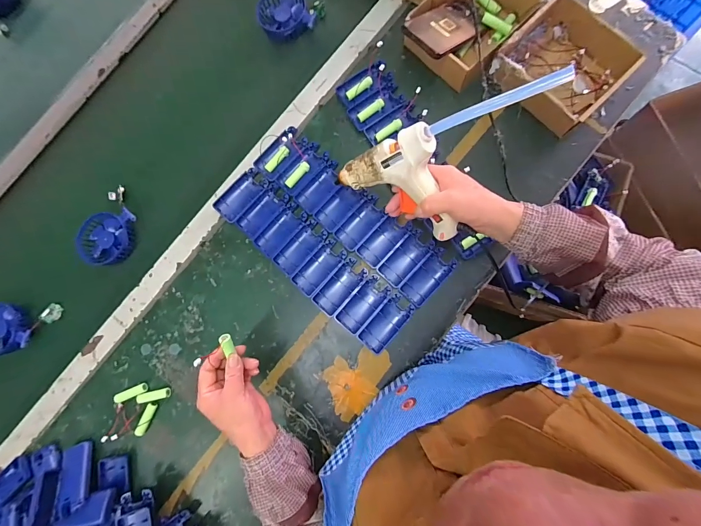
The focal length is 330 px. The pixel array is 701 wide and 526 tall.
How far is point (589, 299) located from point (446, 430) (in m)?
0.24

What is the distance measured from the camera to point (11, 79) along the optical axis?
66.6 centimetres

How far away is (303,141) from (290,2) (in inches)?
10.25

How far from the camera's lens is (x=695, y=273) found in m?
0.30

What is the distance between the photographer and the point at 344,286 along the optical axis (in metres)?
0.51

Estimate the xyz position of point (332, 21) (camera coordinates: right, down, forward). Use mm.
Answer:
(-32, -440, 594)

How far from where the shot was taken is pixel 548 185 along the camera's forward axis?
0.51 m

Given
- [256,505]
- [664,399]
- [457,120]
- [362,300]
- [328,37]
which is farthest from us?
[328,37]

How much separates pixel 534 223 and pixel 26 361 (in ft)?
2.87

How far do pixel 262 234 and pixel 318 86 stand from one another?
0.900 ft

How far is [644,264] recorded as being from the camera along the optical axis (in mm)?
335

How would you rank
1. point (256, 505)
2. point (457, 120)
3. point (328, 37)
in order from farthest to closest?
1. point (328, 37)
2. point (256, 505)
3. point (457, 120)

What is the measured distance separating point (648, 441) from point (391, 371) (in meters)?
0.34

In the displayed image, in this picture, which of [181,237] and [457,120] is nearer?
[457,120]

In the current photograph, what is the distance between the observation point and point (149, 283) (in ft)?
1.82

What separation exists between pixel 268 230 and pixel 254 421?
0.29 meters

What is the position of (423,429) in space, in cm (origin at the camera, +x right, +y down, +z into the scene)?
(6.6, 15.1, 29.6)

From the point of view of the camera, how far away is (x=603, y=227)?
345mm

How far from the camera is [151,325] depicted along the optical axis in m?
0.55

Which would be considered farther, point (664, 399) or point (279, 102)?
point (279, 102)

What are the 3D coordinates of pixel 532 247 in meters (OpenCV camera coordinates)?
(0.211, -0.018, 0.378)

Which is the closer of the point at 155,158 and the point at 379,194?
the point at 379,194

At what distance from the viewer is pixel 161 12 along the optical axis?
2.109 ft
